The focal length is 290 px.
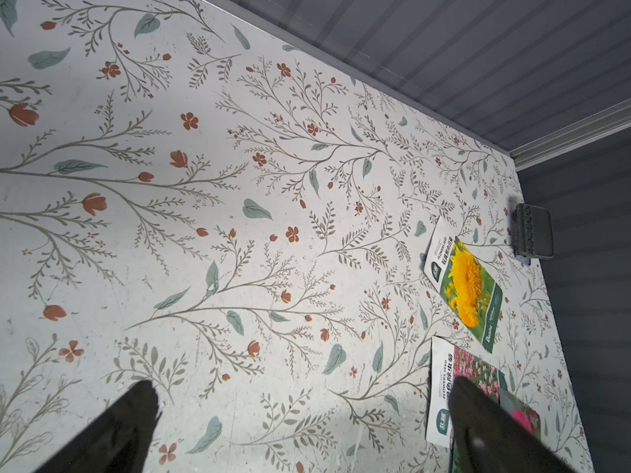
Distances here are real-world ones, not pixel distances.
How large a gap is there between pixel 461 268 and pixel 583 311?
1.240 ft

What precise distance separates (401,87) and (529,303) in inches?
17.32

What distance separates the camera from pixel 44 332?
0.583ft

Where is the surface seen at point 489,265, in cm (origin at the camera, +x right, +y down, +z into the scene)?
(29.7, 4.5, 52.3)

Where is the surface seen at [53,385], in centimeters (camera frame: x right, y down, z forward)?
(-16.5, 8.7, 17.5)

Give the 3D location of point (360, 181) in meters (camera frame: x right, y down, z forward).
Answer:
(0.057, -0.067, 0.383)

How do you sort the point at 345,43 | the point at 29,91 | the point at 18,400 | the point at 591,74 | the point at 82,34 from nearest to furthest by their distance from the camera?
the point at 18,400, the point at 29,91, the point at 82,34, the point at 345,43, the point at 591,74

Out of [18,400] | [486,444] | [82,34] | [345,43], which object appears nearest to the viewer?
[486,444]

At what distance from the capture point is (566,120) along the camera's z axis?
0.641m

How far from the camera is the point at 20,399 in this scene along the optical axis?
165 mm

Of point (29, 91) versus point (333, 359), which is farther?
point (333, 359)

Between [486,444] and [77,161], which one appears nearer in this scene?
[486,444]

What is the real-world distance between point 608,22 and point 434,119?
0.777 feet

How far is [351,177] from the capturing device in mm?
376

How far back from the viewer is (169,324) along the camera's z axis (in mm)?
220

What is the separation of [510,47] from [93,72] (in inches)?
21.58

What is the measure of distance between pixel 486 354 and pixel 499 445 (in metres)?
0.451

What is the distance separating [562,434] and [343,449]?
18.52 inches

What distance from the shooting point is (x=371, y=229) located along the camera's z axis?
37.5 cm

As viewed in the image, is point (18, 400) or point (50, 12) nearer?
point (18, 400)

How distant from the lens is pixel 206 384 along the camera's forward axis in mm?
226

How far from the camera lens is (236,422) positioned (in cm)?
23.3

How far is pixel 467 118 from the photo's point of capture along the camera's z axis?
61.6 cm
